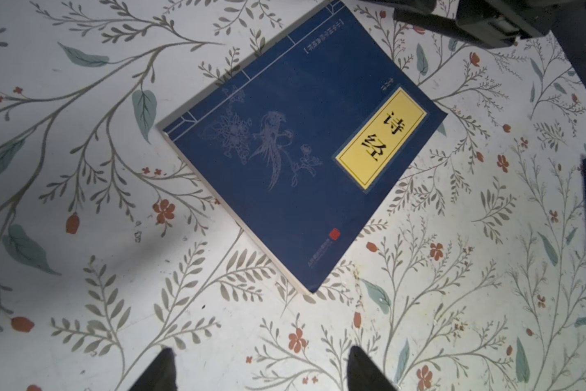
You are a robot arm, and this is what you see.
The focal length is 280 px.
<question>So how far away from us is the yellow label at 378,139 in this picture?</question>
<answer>It's 21.1 cm away.</answer>
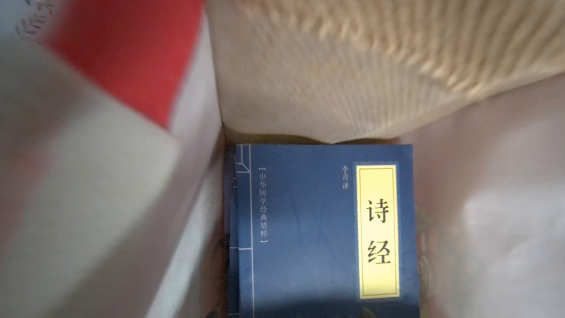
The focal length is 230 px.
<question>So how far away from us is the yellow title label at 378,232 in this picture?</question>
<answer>It's 15.1 cm away.</answer>
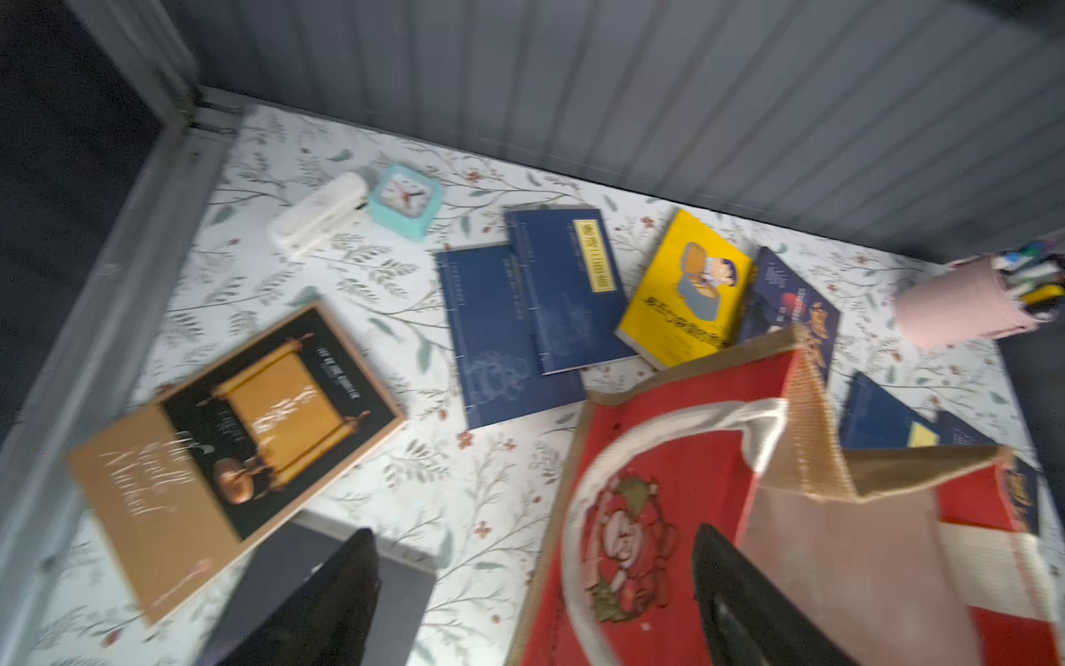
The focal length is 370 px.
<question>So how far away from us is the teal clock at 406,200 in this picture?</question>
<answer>It's 40.0 cm away.</answer>
